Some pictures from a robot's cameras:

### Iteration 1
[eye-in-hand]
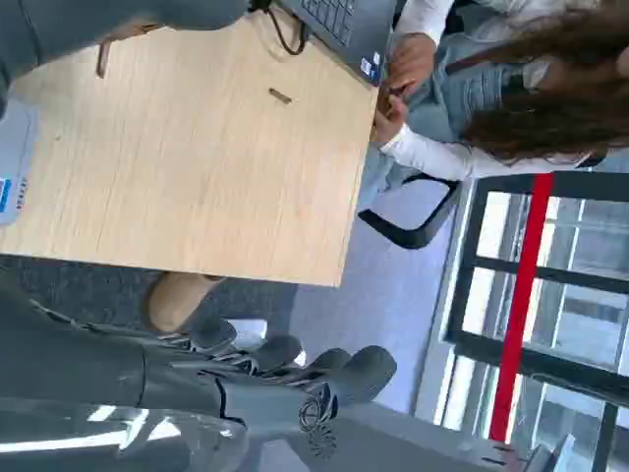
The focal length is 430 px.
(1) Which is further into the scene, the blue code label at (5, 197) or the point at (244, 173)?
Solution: the point at (244, 173)
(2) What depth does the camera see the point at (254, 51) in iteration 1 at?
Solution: about 44.6 cm
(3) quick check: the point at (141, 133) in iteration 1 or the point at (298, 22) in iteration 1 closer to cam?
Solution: the point at (141, 133) in iteration 1

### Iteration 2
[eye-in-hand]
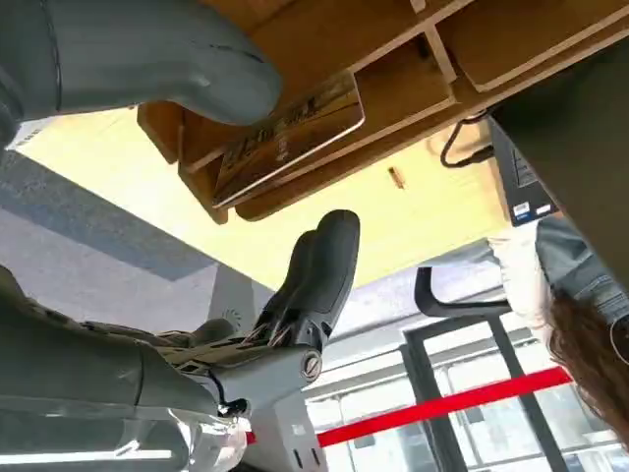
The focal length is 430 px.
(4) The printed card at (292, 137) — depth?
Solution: about 13.8 cm

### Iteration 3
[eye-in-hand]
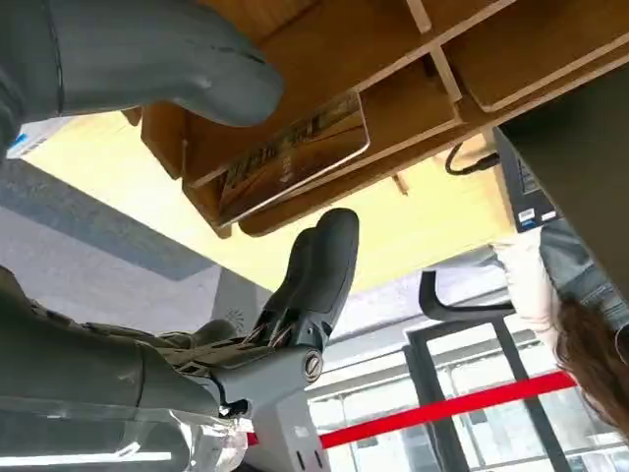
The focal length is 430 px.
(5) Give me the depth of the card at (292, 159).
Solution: about 14.0 cm
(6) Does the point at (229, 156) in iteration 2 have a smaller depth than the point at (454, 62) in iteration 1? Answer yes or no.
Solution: yes
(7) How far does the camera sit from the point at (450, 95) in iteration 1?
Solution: about 96.1 cm
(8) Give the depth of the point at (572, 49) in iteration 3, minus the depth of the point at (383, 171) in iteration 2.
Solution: -26.6 cm
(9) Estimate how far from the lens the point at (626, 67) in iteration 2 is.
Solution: about 29.5 cm
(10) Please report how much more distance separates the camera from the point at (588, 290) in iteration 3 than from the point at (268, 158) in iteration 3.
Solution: about 67.1 cm
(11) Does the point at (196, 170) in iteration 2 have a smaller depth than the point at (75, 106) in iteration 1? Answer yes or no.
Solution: yes
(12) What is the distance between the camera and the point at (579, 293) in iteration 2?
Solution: about 83.0 cm
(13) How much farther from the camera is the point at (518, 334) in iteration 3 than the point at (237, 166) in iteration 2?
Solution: 308.4 cm
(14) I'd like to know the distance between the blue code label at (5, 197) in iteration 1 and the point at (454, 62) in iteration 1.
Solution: about 93.9 cm
